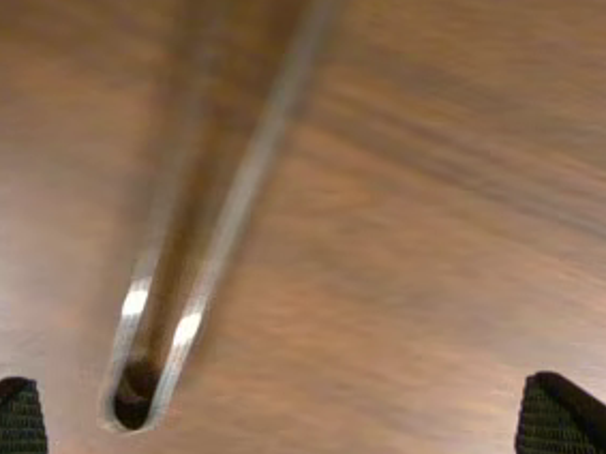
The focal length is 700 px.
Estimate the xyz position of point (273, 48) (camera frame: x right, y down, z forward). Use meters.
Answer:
(-0.010, -0.060, 0.229)

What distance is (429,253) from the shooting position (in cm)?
25.0

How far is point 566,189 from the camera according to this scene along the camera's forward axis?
0.238 metres

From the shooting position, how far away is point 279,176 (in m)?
0.244

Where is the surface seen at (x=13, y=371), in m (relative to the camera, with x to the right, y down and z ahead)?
(-0.116, 0.057, 0.281)

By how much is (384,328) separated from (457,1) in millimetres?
119

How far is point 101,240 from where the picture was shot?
0.258m

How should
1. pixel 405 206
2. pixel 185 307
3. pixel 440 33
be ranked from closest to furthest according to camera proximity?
pixel 440 33 → pixel 405 206 → pixel 185 307

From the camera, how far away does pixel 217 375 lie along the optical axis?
27.4cm

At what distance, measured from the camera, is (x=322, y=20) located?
22.5 centimetres

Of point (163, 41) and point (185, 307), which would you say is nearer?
point (163, 41)

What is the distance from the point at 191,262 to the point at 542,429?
18.2cm

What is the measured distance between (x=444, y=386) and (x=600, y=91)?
12.0 centimetres

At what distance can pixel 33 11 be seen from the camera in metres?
0.232

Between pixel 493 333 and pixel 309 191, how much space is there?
0.279 feet

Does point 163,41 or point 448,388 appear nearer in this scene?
point 163,41

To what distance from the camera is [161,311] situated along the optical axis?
0.266 m

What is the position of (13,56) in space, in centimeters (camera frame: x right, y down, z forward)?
(-10.2, -6.0, 23.7)

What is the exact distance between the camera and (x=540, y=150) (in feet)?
0.767

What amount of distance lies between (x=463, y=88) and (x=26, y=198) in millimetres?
161

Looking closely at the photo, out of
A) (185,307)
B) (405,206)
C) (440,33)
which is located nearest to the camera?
(440,33)

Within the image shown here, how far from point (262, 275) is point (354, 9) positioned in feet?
0.328
